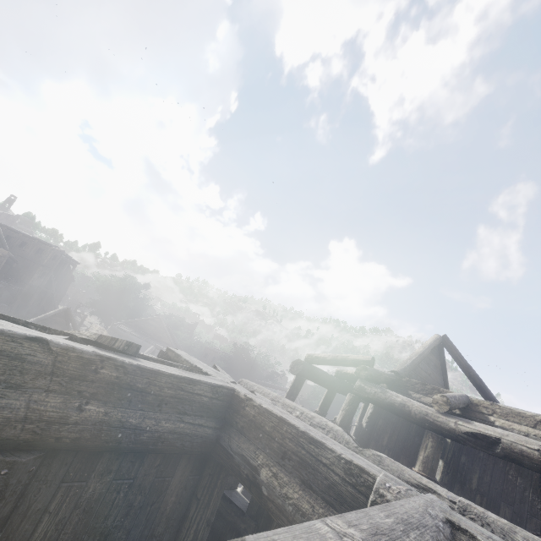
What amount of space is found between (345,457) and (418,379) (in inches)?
466

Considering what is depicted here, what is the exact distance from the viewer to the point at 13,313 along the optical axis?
3481 cm

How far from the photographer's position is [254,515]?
16.0ft

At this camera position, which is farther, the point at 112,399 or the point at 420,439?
the point at 420,439

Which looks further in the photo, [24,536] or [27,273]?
[27,273]

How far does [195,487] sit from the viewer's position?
3.36m

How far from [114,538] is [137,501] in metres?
0.33

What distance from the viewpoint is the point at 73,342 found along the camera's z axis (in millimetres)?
2504

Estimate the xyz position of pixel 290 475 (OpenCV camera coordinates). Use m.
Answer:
(0.20, 2.03, 2.67)

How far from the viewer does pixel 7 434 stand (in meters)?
2.03

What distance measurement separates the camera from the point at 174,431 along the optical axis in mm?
2973

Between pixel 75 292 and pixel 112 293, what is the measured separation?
4131cm

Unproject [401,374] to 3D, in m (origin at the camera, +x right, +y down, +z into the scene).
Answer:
(4.97, 3.94, 10.30)

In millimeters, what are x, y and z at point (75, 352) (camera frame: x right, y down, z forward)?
(-1683, 712, 2336)

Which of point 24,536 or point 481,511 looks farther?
point 481,511

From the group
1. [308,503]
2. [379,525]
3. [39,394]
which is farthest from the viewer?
[308,503]

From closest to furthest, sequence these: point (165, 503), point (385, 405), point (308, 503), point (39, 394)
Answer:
1. point (39, 394)
2. point (308, 503)
3. point (165, 503)
4. point (385, 405)

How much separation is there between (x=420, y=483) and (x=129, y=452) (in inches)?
146

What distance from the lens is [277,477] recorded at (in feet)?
8.87

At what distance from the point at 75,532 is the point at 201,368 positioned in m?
2.12

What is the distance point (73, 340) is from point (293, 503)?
255 cm

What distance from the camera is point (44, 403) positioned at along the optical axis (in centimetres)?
218

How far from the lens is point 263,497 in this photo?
8.87 ft
